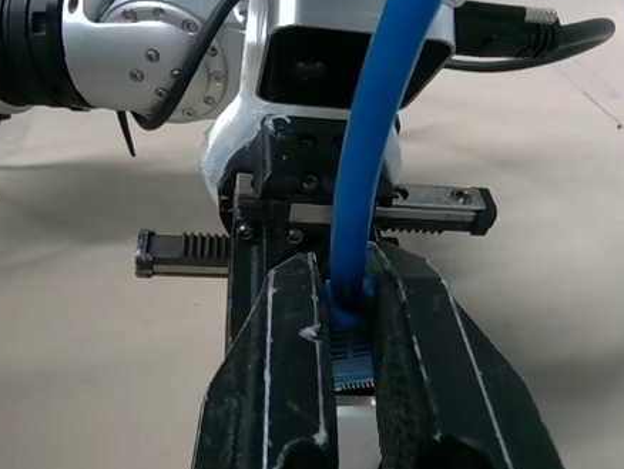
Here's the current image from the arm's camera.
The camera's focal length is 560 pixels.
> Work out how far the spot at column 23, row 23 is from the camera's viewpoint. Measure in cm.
approximately 20.4 centimetres
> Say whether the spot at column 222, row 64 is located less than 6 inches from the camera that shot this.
no
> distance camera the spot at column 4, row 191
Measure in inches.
approximately 11.9 inches
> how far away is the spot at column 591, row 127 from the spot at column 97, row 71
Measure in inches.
approximately 11.2 inches
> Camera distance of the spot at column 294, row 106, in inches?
approximately 5.8 inches
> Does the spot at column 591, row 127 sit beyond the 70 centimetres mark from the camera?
no
